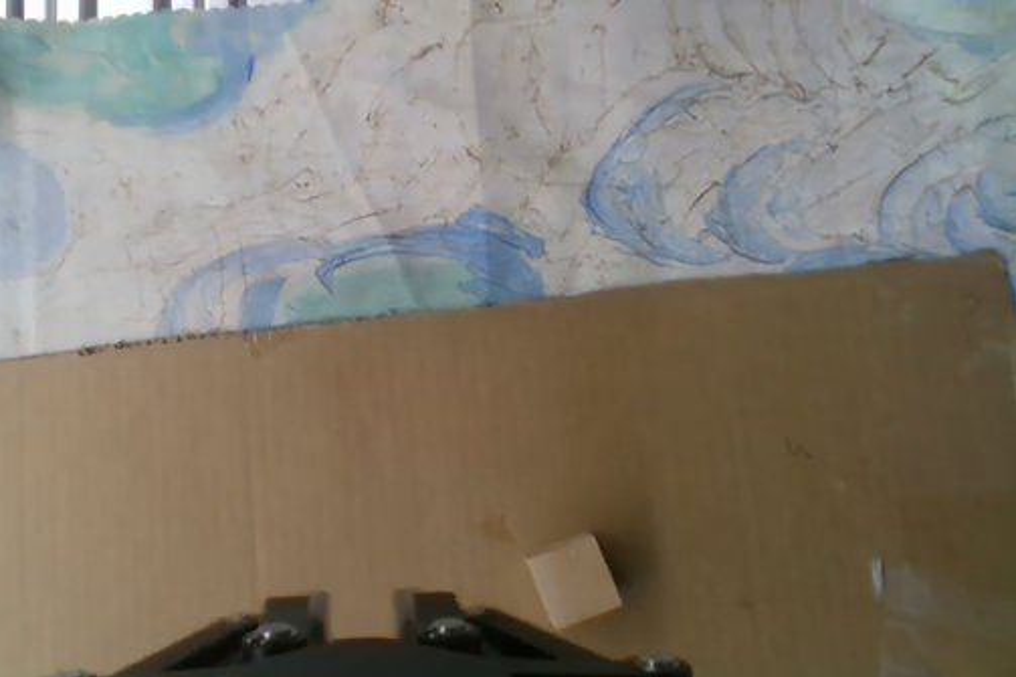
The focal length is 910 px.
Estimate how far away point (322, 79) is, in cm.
46.1
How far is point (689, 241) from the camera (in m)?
0.43
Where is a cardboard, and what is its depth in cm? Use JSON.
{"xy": [63, 504], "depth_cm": 43.8}
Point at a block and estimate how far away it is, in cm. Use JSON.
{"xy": [570, 572], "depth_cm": 38.3}
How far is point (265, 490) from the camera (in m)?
0.43
